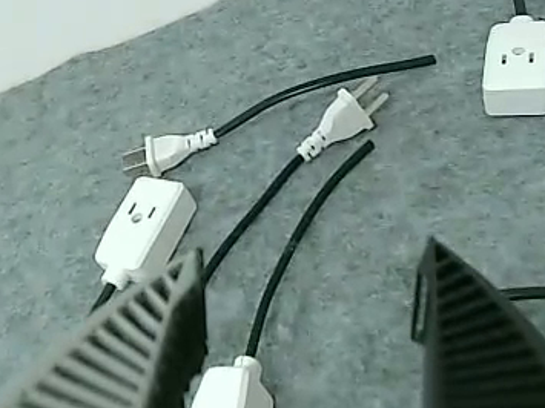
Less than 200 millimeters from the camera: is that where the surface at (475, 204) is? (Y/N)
N
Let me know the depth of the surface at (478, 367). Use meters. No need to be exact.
0.10 meters
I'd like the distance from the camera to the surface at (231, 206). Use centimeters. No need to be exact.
35 centimeters
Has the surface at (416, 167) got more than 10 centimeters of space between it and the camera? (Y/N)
Y
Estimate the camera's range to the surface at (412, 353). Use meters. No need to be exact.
0.27 meters
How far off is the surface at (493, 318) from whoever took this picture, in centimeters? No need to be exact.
10 centimeters
